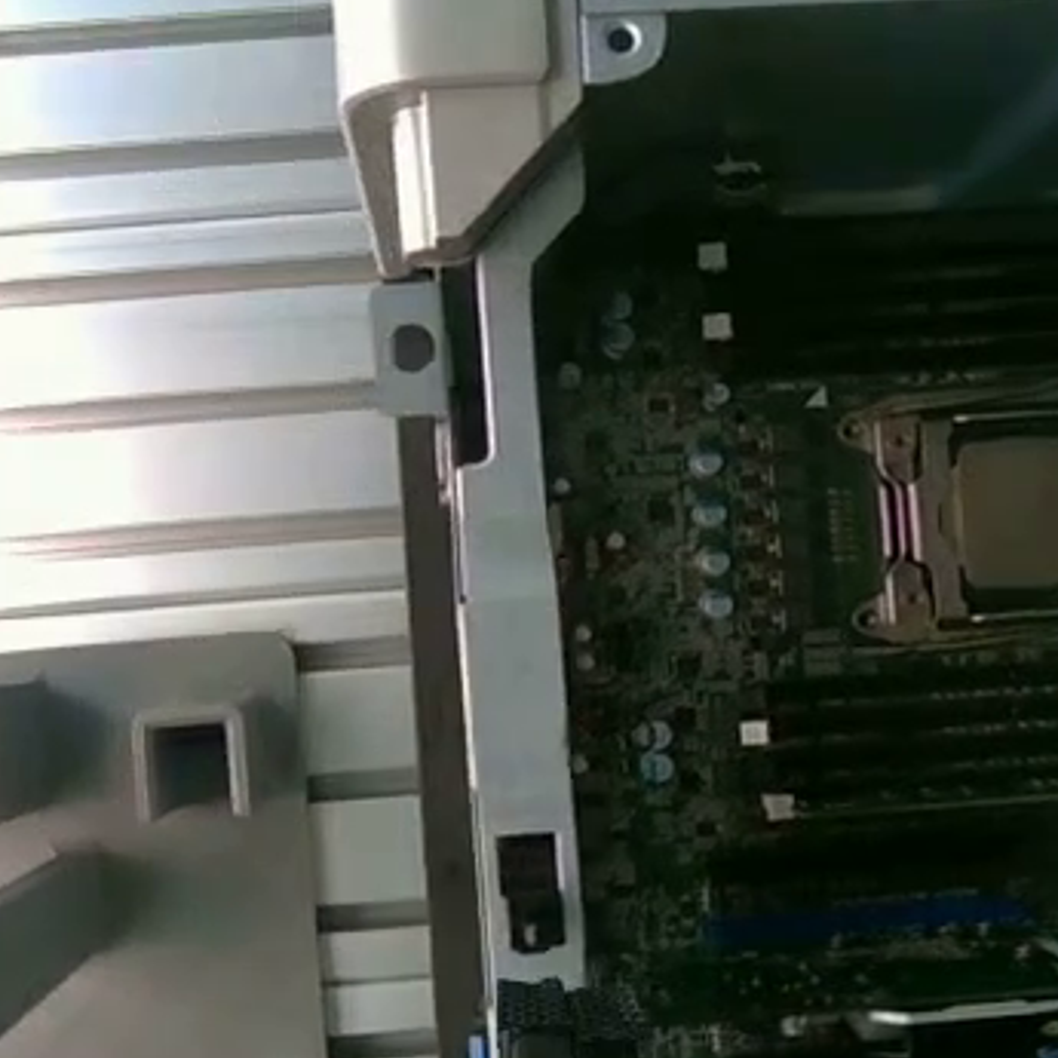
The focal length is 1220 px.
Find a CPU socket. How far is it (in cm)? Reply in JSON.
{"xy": [1019, 489], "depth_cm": 35.3}
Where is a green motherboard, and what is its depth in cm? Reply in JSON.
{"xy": [1019, 559], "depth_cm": 35.2}
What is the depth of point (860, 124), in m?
0.294
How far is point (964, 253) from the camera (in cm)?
35.9
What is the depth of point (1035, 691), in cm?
35.4
